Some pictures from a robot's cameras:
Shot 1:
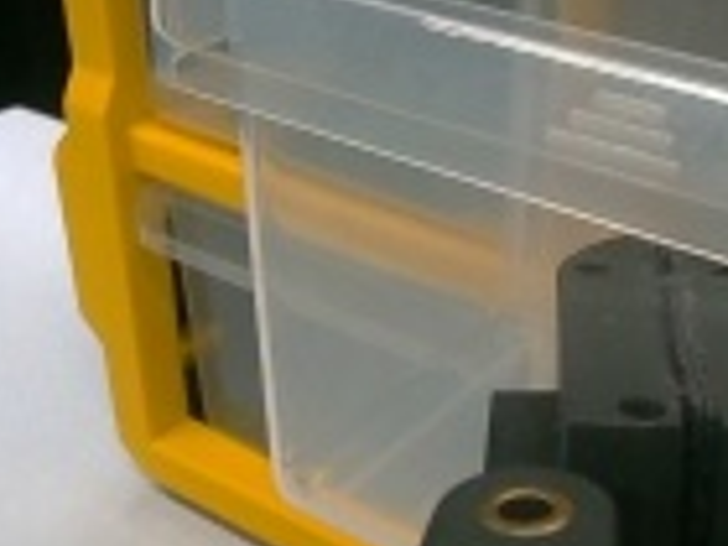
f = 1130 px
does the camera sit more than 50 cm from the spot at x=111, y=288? no
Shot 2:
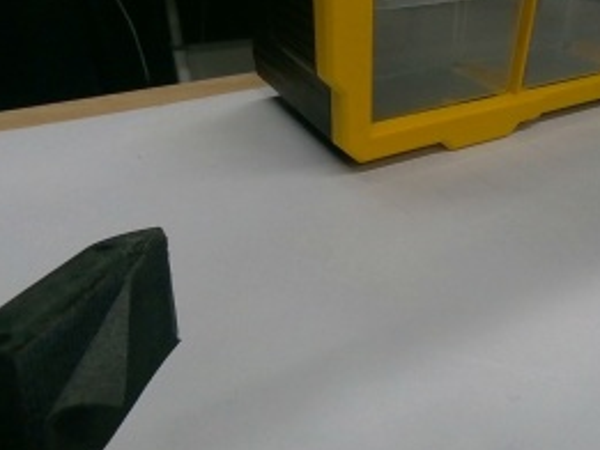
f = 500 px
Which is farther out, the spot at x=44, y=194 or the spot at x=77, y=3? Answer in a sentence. Depth comparison of the spot at x=44, y=194 and the spot at x=77, y=3: the farther is the spot at x=77, y=3.
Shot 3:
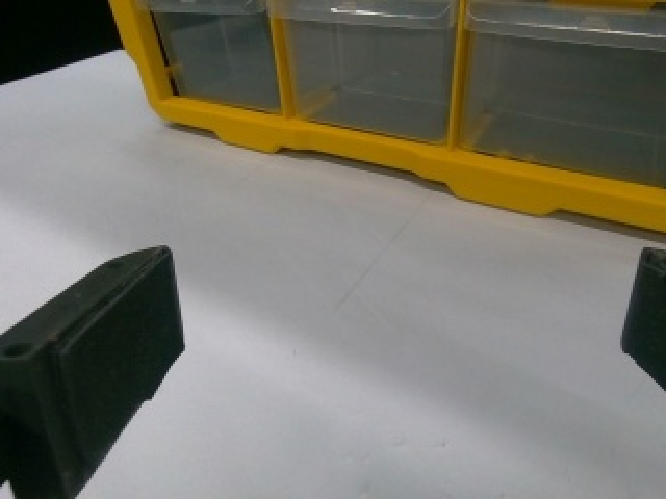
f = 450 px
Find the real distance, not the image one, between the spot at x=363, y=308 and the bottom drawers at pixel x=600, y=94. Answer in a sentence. Going straight from the spot at x=363, y=308 to the bottom drawers at pixel x=600, y=94 covers 15.1 cm.
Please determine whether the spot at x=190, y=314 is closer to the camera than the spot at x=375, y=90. yes
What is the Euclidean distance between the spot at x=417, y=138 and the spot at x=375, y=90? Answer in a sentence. The spot at x=375, y=90 lies at a distance from the spot at x=417, y=138 of about 3.8 cm.
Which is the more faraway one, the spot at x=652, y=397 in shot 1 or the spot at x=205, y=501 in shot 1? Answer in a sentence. Of the two, the spot at x=652, y=397 in shot 1 and the spot at x=205, y=501 in shot 1, the farther is the spot at x=205, y=501 in shot 1.
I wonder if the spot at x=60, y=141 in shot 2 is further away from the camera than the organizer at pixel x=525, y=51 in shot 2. yes
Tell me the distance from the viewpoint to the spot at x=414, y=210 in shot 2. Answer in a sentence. The depth at the spot at x=414, y=210 in shot 2 is 26.0 cm.
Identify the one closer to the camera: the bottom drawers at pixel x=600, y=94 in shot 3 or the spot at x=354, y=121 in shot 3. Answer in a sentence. Depth-wise, of the bottom drawers at pixel x=600, y=94 in shot 3 and the spot at x=354, y=121 in shot 3, the nearer is the bottom drawers at pixel x=600, y=94 in shot 3.
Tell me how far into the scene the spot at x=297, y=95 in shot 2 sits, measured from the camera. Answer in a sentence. The camera sees the spot at x=297, y=95 in shot 2 at a depth of 31.6 cm.
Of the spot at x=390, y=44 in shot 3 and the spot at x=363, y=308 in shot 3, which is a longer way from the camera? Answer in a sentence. When the spot at x=390, y=44 in shot 3 and the spot at x=363, y=308 in shot 3 are compared by camera distance, the farther is the spot at x=390, y=44 in shot 3.
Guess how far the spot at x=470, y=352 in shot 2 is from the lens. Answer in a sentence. Measured from the camera, the spot at x=470, y=352 in shot 2 is 18.0 cm away.
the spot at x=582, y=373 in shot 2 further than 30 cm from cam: no
